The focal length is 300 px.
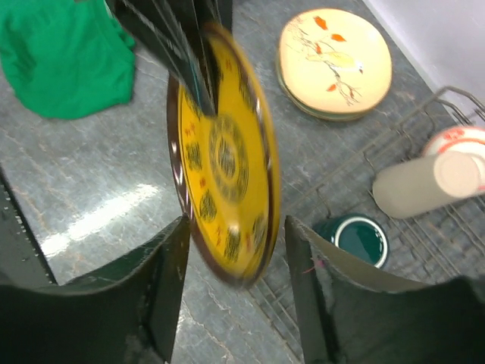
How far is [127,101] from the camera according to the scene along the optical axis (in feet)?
1.564

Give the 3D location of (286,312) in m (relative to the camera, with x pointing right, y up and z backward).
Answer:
(0.067, -0.191, -0.433)

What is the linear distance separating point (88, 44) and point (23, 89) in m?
0.120

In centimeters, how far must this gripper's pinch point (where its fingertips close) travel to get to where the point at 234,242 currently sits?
5.2

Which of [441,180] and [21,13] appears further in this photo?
[21,13]

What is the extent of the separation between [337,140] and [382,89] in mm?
113

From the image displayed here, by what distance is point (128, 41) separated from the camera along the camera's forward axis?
1.591 ft

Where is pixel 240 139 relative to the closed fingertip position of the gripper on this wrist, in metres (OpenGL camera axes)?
(0.002, 0.044, -0.015)

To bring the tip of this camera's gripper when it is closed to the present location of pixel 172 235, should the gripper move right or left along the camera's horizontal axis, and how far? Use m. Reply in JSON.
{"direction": "left", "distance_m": 0.025}

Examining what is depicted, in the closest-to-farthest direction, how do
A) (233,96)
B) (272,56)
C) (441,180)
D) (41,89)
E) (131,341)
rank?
1. (131,341)
2. (233,96)
3. (441,180)
4. (41,89)
5. (272,56)

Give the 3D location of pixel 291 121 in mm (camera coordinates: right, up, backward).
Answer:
(85, 104, -504)

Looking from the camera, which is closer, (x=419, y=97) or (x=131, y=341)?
(x=131, y=341)

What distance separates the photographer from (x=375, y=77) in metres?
0.504

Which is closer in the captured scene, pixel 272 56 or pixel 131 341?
pixel 131 341

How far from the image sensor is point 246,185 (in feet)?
0.559

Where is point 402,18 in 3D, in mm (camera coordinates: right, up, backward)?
(304, 310, -551)

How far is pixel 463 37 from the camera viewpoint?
48.2 cm

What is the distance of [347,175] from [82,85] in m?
0.452

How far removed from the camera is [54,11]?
452mm

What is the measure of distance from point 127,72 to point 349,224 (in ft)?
1.347

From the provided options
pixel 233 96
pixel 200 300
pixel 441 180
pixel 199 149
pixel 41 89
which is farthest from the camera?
pixel 41 89

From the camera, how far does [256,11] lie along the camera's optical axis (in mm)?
547

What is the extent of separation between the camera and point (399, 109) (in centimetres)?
52.9

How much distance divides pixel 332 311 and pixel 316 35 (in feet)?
1.786

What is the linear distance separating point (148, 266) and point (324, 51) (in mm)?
529

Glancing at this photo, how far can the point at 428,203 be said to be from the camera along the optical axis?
0.393 meters

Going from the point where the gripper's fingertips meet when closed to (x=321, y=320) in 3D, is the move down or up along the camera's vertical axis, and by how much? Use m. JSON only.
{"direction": "down", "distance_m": 0.019}
